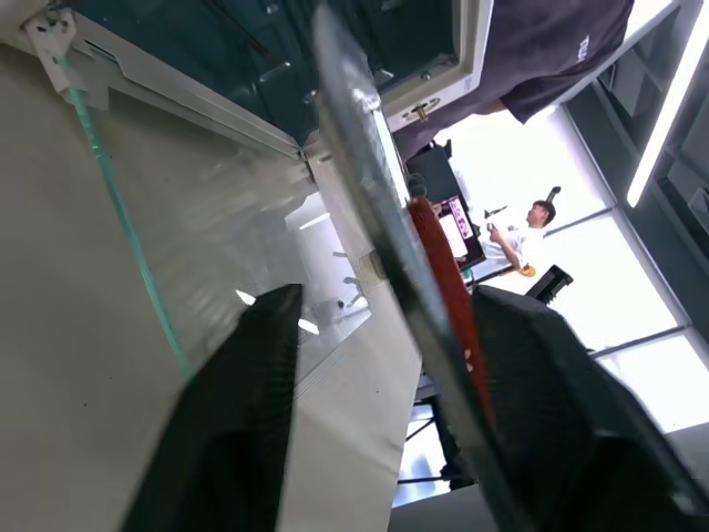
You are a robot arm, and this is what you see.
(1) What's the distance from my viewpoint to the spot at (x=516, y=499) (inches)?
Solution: 2.9 inches
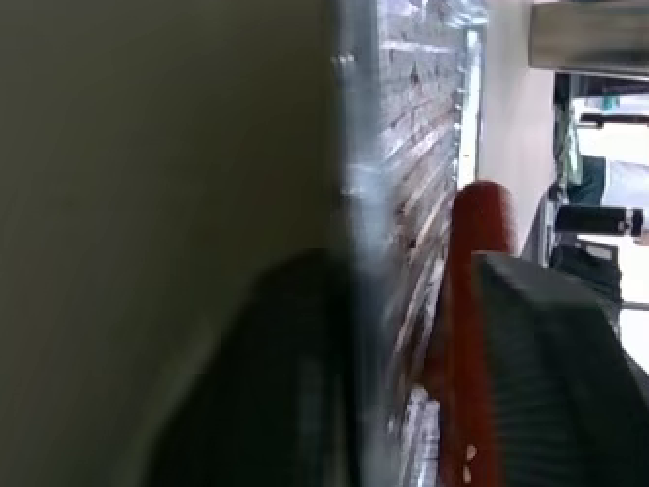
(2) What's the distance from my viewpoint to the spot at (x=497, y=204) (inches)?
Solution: 6.4 inches
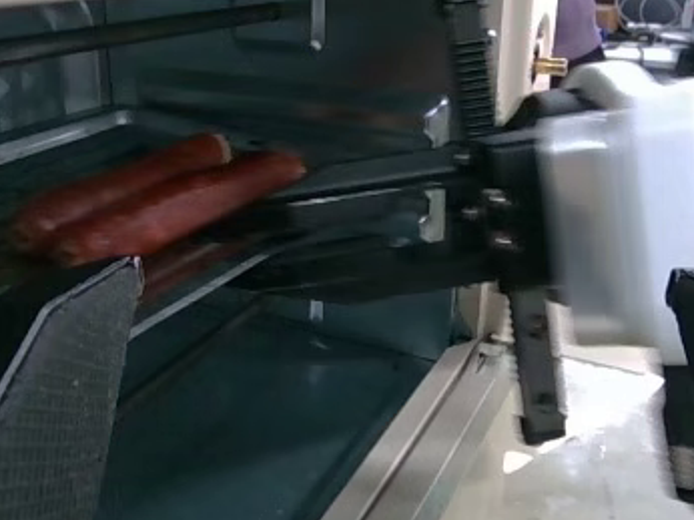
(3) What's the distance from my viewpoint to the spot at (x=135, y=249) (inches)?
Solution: 8.6 inches
